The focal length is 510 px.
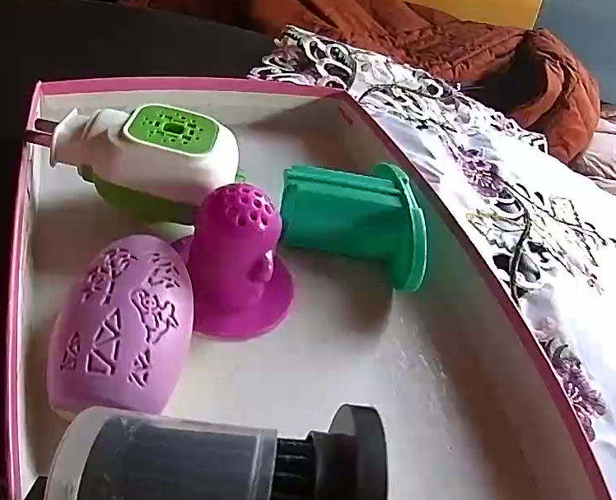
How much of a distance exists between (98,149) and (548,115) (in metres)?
0.691

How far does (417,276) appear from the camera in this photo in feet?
0.686

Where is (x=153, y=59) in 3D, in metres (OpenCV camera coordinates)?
(-0.110, -0.152, 0.361)

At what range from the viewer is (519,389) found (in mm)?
194

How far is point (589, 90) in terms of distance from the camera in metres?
0.739

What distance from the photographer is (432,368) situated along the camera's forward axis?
20.5cm

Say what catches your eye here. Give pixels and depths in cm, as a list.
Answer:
- pink-rimmed box [570, 435]: 16.8 cm
- rust jacket [372, 7]: 77.1 cm
- green spool [360, 225]: 22.1 cm

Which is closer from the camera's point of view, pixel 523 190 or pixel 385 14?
pixel 523 190

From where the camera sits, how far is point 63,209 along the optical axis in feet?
0.681

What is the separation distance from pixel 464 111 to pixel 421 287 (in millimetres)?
284

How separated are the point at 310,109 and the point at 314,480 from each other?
0.861 feet

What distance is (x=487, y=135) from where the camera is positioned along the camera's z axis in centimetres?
46.1

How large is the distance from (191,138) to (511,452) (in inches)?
7.14

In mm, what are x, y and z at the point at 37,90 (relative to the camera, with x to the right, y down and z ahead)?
(-137, -93, 235)

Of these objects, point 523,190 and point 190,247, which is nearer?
point 190,247

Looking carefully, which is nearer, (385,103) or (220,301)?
(220,301)

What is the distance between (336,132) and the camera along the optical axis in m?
0.320

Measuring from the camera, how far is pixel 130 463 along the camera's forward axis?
86 mm
